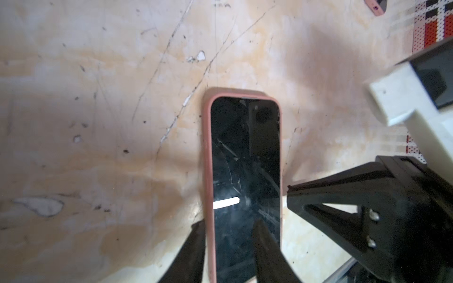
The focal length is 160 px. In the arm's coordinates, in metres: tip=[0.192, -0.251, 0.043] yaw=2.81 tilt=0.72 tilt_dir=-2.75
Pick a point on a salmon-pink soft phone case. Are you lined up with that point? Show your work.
Salmon-pink soft phone case: pixel (211, 251)
Spot straight below the gripper: (208, 214)
Error right in the picture ≈ 0.002 m
Error up in the picture ≈ -0.026 m
Picture right, in the arm's axes = (cos(yaw), sin(yaw)) = (cos(2.81), sin(2.81)) = (-0.946, 0.326)
Picture up, in the arm's axes = (-sin(yaw), cos(yaw)) = (-0.326, -0.946)
Move = error right × picture right + error up × picture up = 0.002 × (-0.946, 0.326) + (-0.026) × (-0.326, -0.946) = (0.007, 0.025) m
New position = tip + move = (0.192, -0.251) + (0.007, 0.025) = (0.199, -0.226) m
Distance to move = √(0.007² + 0.025²) = 0.026 m
Lined up (within 0.02 m)? 0.026 ≥ 0.02, so no
